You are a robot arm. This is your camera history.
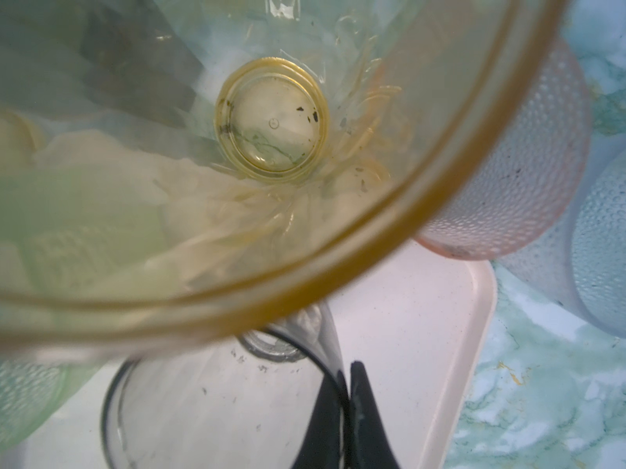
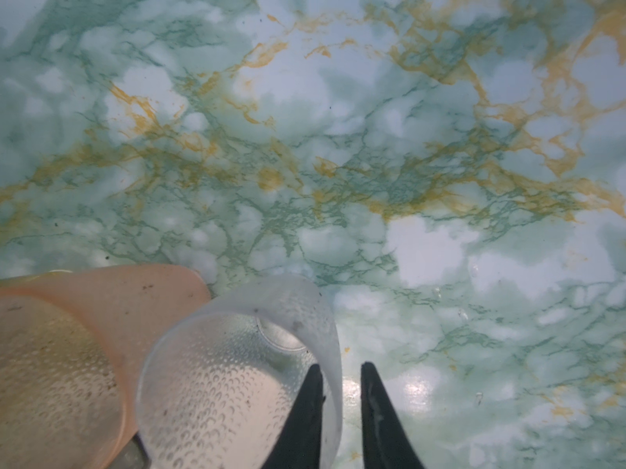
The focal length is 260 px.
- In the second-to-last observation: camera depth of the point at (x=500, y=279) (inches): 6.5
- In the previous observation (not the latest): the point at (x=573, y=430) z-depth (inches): 7.3
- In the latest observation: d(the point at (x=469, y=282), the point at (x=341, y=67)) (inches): 5.6
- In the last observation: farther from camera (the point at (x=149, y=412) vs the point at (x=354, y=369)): point at (x=354, y=369)
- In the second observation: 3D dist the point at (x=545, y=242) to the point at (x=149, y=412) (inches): 8.3
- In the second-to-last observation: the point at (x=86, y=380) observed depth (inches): 7.0
